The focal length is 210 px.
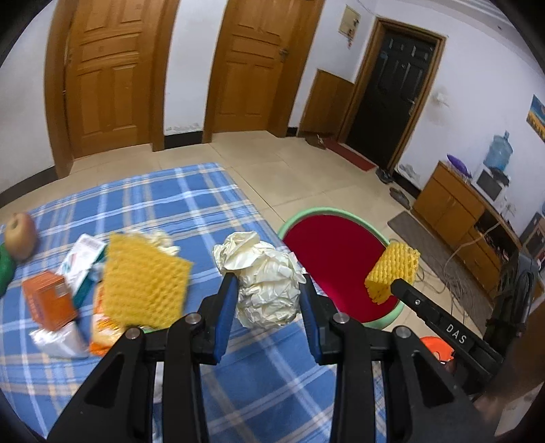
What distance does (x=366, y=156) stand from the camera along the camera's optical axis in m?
2.552

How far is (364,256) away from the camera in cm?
41.4

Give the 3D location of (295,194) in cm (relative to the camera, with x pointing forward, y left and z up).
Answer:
(142.9, -17.6, 21.4)

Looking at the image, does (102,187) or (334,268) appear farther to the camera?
(334,268)

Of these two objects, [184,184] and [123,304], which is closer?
[123,304]

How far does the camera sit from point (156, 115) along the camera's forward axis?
128.2cm

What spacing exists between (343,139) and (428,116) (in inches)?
52.40

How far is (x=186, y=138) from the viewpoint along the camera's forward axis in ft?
5.230

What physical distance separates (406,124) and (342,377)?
9.081ft

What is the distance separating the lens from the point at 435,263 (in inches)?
48.49

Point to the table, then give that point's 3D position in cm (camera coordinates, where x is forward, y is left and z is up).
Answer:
[191,203], at (30.9, 12.3, 3.4)

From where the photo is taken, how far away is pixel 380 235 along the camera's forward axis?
37.6cm

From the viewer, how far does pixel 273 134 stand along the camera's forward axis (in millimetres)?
2253

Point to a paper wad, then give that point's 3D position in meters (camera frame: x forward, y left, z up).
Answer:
(265, 286), at (0.104, 0.002, -0.031)

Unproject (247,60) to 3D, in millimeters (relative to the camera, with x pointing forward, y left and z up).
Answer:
(1530, 215, 1578)

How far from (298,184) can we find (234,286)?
1.499 meters

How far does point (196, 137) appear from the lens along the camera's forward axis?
164.1 centimetres

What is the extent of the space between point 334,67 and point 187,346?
2712 millimetres

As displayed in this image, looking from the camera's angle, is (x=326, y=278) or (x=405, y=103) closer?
(x=326, y=278)
